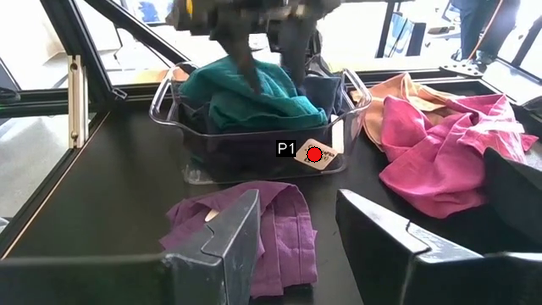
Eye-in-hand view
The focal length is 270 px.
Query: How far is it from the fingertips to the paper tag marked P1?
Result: 22.5 centimetres
